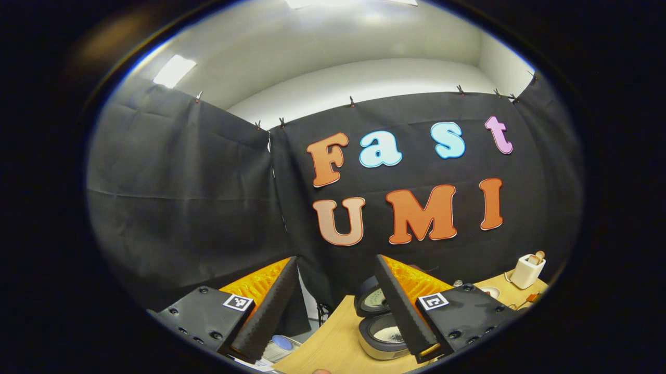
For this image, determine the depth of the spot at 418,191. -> 72.7 centimeters
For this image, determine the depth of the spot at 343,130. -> 93.0 centimeters
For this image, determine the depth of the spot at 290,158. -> 105.6 centimeters
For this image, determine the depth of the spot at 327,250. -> 91.5 centimeters
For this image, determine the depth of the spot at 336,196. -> 89.0 centimeters
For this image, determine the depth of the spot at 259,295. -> 7.8 centimeters
